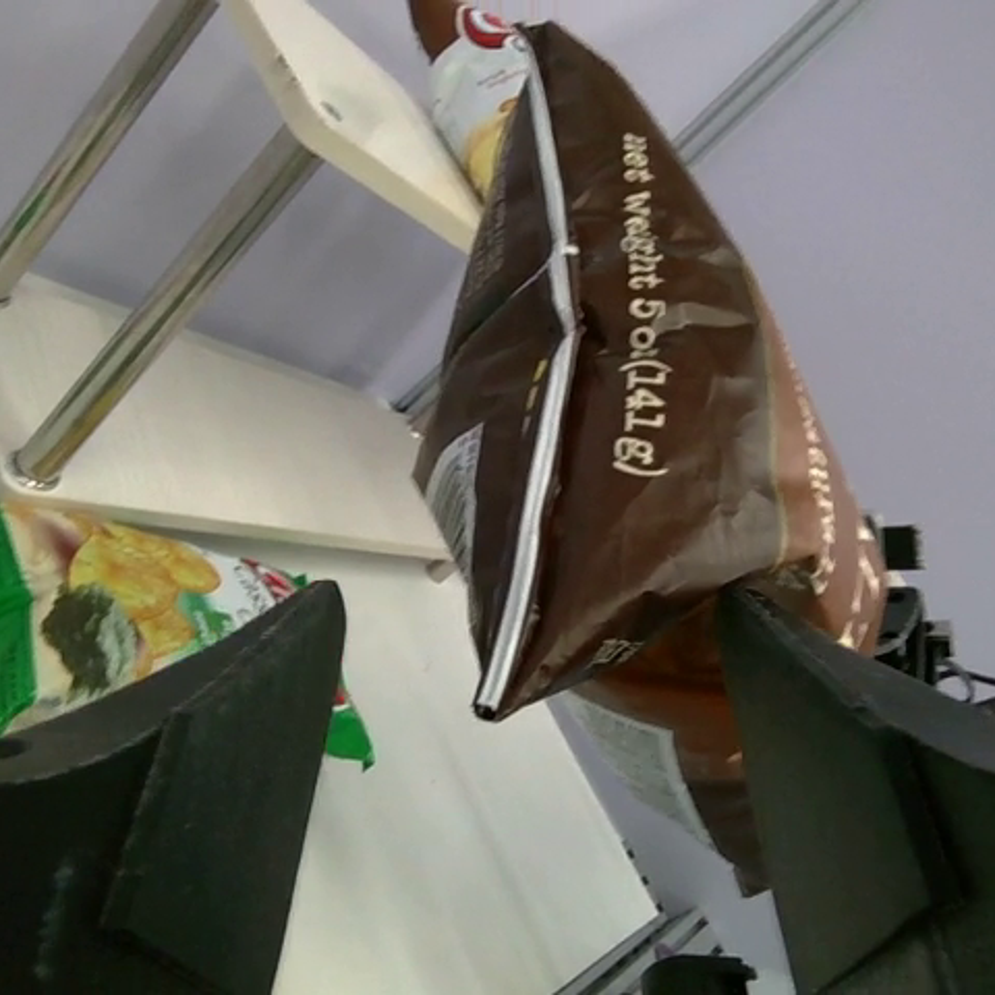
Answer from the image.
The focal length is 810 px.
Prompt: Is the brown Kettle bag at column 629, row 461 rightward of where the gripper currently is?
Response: yes

